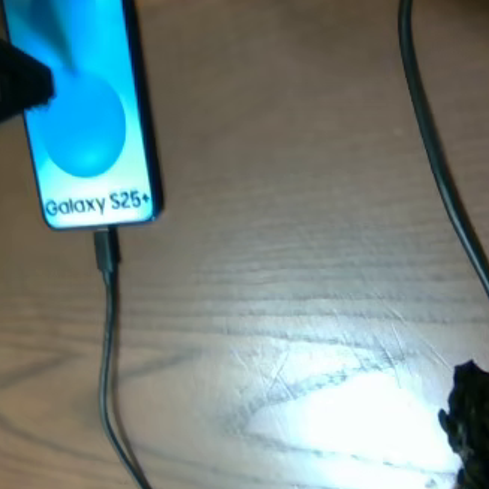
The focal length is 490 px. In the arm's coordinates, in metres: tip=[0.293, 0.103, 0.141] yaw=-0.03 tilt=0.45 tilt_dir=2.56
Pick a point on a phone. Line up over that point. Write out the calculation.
Phone: pixel (69, 18)
Spot straight below the gripper: (310, 265)
Offset right in the image ~ -0.124 m
Offset up in the image ~ 0.118 m
Image right, in the arm's axes = (cos(yaw), sin(yaw)) = (cos(-0.03), sin(-0.03)) = (1.000, -0.030)
Image up, in the arm's axes = (-sin(yaw), cos(yaw)) = (0.030, 1.000)
Move = offset right * image right + offset up * image up = -0.124 * (1.000, -0.030) + 0.118 * (0.030, 1.000) = (-0.120, 0.122) m
New position = tip + move = (0.293, 0.103) + (-0.120, 0.122) = (0.173, 0.225) m
Length of the move = sqrt((-0.120)**2 + 0.122**2) = 0.171 m
Already lined up (within 0.02 m)? 0.171 >= 0.02, so no
